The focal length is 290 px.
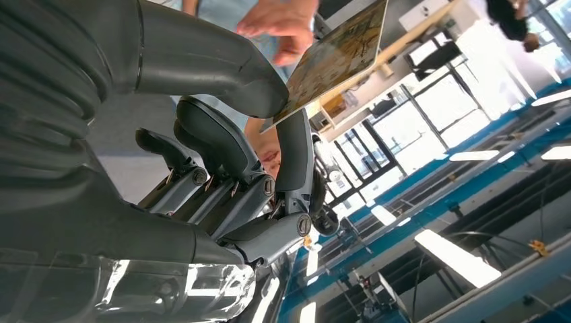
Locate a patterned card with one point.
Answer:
(337, 53)

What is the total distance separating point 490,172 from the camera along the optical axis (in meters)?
3.099
